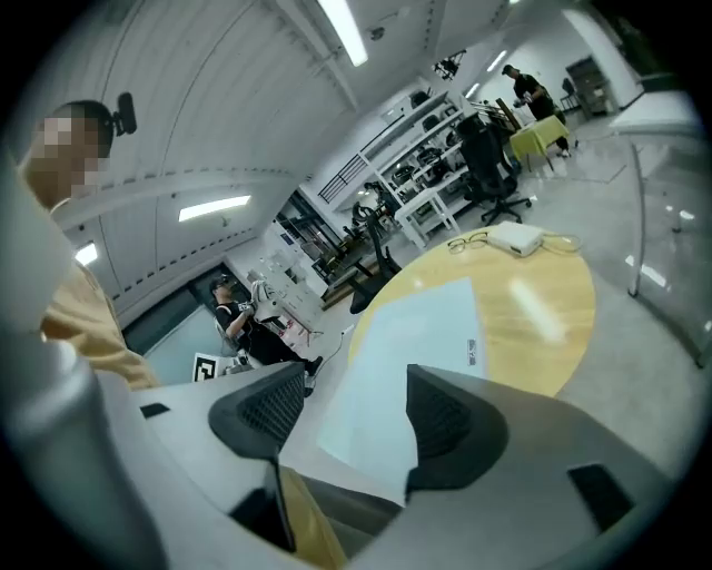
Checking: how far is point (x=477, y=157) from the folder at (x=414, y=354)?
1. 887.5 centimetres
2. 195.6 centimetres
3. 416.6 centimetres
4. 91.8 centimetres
2. 195.6 centimetres
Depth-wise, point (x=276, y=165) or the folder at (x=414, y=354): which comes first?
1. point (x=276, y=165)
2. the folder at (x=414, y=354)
2. the folder at (x=414, y=354)
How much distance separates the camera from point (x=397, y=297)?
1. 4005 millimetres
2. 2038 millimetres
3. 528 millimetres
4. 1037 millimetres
3. 528 millimetres
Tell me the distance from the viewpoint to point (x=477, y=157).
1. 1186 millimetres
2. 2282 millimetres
1. 1186 millimetres
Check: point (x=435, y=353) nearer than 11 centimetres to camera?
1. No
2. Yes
1. No
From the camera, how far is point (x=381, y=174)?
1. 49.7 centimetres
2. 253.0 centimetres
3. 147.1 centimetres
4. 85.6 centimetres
2. 253.0 centimetres
